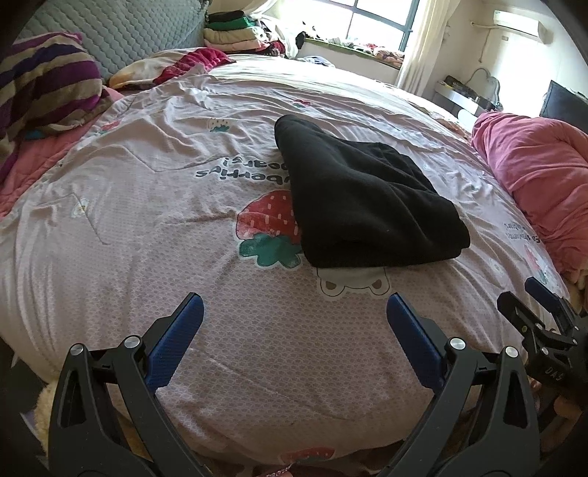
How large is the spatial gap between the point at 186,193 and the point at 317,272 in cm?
16.5

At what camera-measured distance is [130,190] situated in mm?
223

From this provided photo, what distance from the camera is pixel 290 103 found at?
1.643ft

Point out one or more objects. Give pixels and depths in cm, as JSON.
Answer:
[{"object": "pink strawberry-print bed sheet", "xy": [154, 220], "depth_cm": 19.6}, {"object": "black fleece garment", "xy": [364, 197], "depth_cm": 18.1}]

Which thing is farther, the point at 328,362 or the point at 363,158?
the point at 363,158

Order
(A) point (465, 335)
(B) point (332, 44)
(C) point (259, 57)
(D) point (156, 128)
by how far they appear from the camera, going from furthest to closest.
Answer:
(B) point (332, 44), (C) point (259, 57), (D) point (156, 128), (A) point (465, 335)

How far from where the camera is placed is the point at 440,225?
0.634 feet

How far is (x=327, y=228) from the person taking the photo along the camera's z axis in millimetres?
164

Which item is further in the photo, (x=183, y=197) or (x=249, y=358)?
(x=183, y=197)

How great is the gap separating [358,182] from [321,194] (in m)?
0.04

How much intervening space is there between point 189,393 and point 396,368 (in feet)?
0.51

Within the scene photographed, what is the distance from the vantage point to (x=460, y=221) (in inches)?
7.41

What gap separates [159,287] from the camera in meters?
0.15

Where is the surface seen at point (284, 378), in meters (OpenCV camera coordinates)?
(-0.006, 0.098, 0.132)

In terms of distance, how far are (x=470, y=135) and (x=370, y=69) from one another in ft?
6.69

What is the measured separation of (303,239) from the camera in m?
0.18

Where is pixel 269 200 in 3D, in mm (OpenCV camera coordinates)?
(-26, -38, 248)

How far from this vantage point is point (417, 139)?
535 mm
